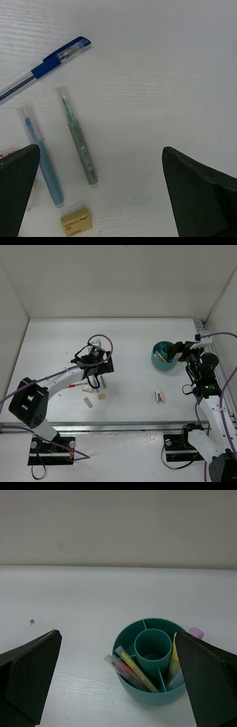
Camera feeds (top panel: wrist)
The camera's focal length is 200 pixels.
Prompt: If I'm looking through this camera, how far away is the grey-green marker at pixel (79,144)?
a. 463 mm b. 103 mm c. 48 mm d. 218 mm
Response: d

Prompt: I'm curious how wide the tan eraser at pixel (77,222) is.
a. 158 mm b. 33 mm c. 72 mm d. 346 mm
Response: b

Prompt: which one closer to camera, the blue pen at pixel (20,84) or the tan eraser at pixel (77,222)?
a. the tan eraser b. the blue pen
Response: b

